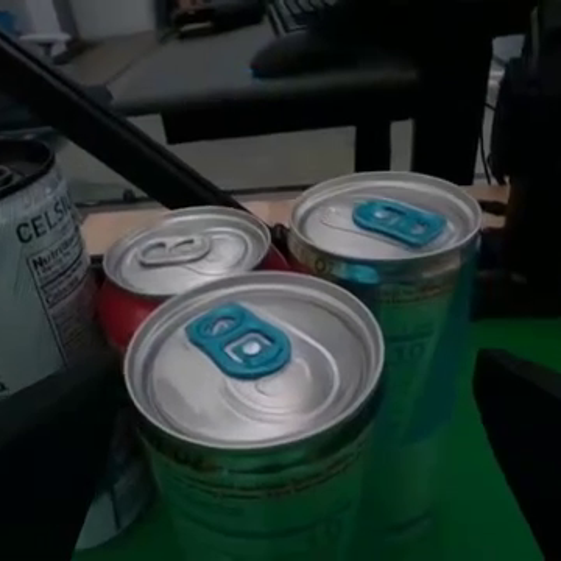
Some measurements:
Projected onto the approach axis, the distance from the fingertips to the teal can at 384,225 comes to 0.037 m.
Lining the jaws up with the teal can at 384,225 requires a translation of 0.028 m right and 0.022 m up.
Along the gripper's pointing direction, the red can at 204,243 lies ahead of the fingertips by 0.059 m.
The horizontal and vertical correction to target the red can at 204,243 is 0.022 m left and 0.011 m up.
